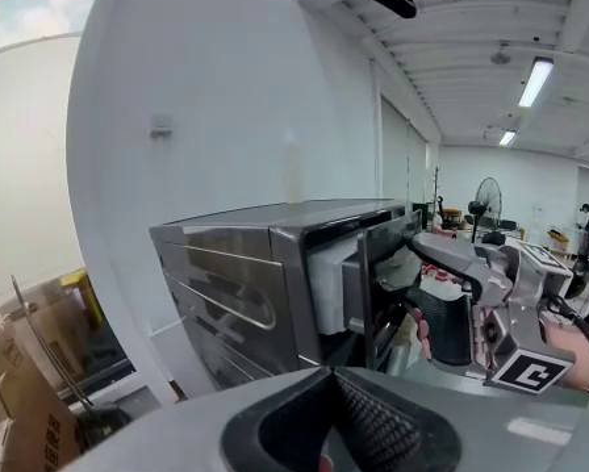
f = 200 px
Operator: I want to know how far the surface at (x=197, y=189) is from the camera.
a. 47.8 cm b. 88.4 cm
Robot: b. 88.4 cm
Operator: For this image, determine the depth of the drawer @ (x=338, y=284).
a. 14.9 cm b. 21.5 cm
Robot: a. 14.9 cm
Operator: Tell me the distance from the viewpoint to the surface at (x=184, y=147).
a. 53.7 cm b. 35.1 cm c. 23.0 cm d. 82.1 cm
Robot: d. 82.1 cm
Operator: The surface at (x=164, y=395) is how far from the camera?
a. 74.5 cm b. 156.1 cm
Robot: a. 74.5 cm
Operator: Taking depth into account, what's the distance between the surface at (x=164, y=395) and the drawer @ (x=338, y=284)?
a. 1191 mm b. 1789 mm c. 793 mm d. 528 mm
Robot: a. 1191 mm
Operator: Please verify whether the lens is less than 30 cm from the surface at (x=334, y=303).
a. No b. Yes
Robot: b. Yes
